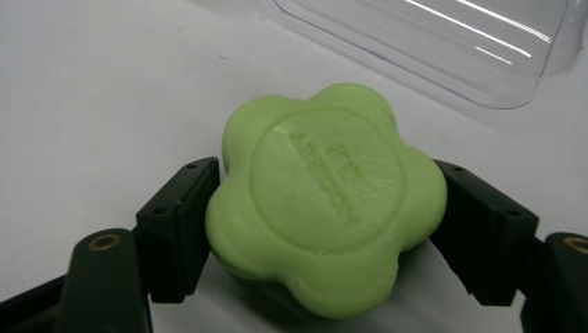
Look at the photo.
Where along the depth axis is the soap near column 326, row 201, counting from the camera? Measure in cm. 6.3 cm
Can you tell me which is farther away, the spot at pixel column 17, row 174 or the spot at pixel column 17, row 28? the spot at pixel column 17, row 28
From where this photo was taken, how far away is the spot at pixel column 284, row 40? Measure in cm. 13.3 cm
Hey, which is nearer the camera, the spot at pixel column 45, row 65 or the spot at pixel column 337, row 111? the spot at pixel column 337, row 111
